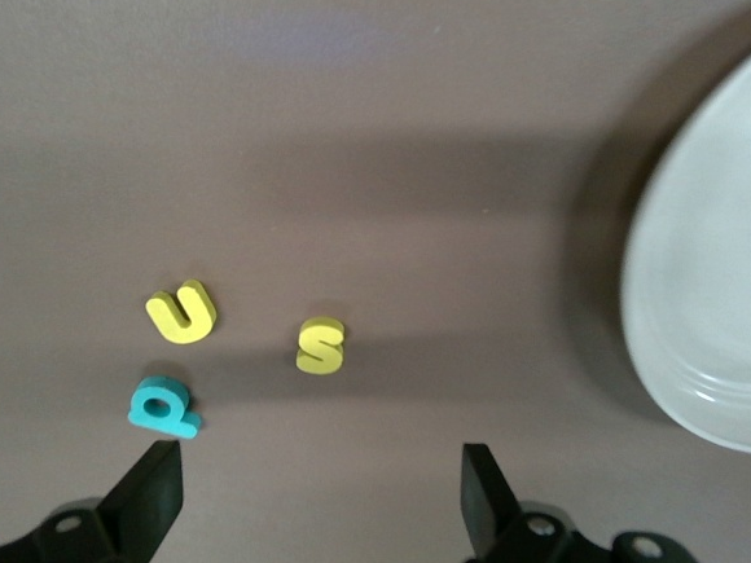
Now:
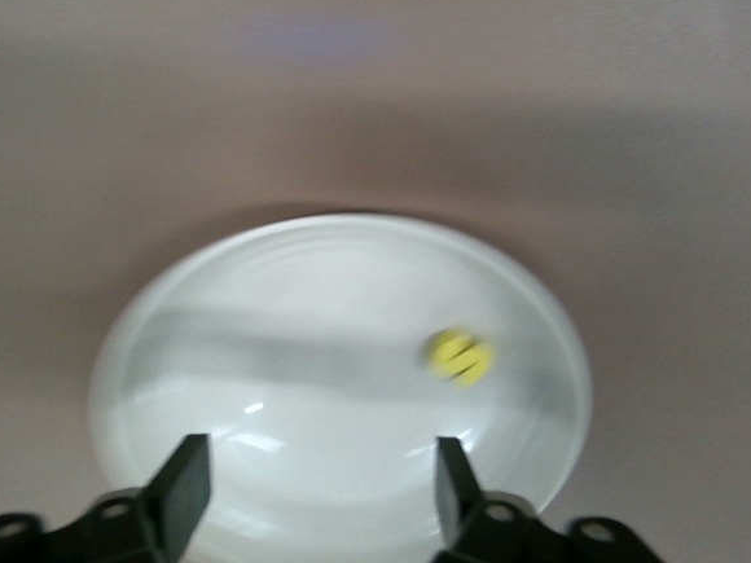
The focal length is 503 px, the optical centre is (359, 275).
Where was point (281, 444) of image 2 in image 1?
out of view
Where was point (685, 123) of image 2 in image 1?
out of view
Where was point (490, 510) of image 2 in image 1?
on the gripper
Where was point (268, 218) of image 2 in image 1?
out of view
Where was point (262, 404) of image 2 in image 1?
out of view
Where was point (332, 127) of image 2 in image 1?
out of view
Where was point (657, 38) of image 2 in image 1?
out of view
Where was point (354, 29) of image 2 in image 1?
out of view
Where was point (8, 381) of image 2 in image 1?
[528, 220]
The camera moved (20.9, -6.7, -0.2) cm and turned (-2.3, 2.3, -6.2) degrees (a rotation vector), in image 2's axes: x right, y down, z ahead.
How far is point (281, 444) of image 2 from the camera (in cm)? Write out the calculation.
Match in image 1: out of view, so can't triangulate
Depth: about 22.1 cm
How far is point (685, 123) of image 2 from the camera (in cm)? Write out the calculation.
Match in image 1: out of view, so can't triangulate
Depth: about 17.0 cm
